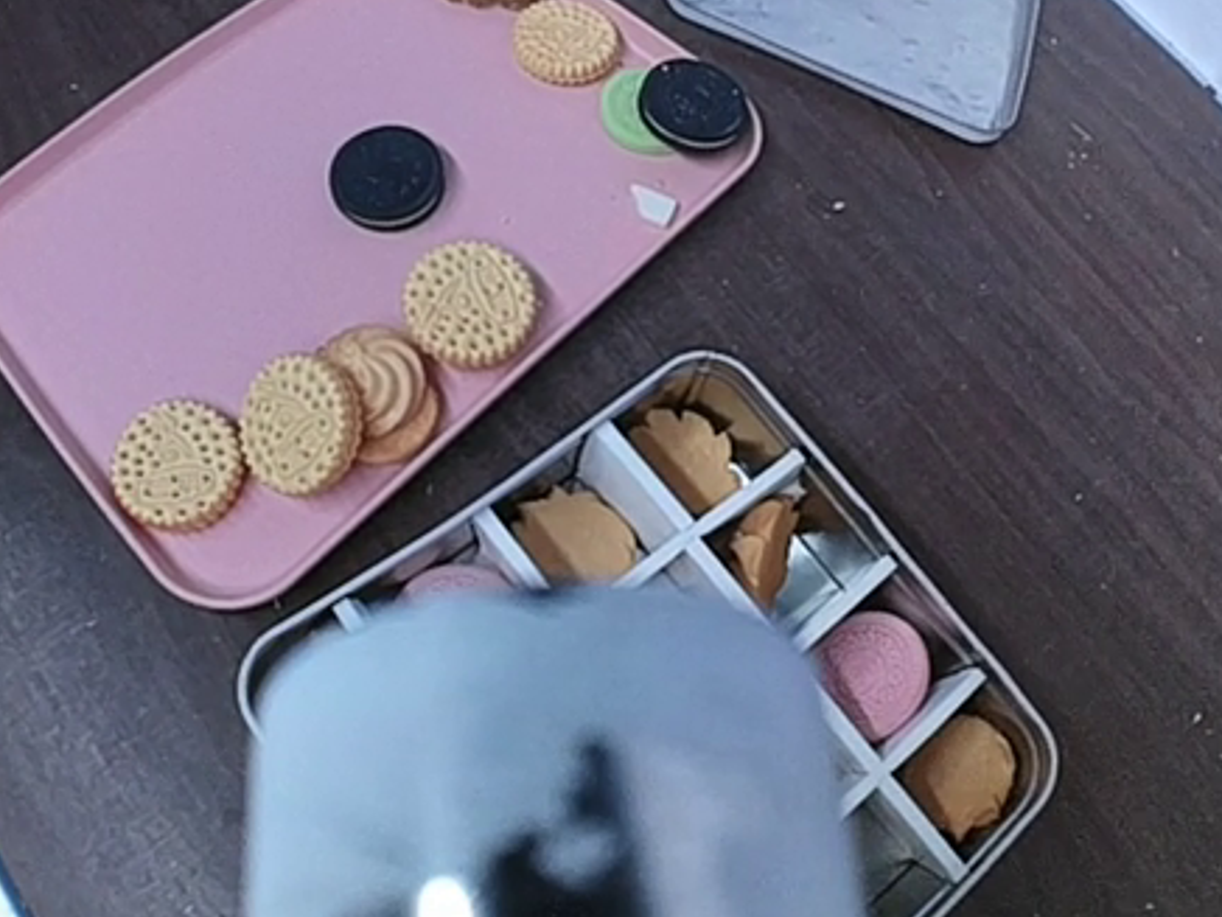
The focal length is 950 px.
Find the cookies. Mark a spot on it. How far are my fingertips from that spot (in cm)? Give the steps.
Where the fingertips would meet: pixel (547, 859), depth ≈ 9.2 cm
Cookies: pixel (472, 301), depth ≈ 33.6 cm
Forward = object depth − fingertip depth = 33.6 − 9.2 = 24.4 cm
Right of the fingertips ≈ -2.3 cm
Down from the fingertips ≈ -7.2 cm
Distance = √(forward² + right² + down²) = √(24.4² + (-2.3)² + (-7.2)²) = 25.5 cm
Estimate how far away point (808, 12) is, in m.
0.443
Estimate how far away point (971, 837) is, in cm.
24.7
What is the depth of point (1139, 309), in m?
0.381
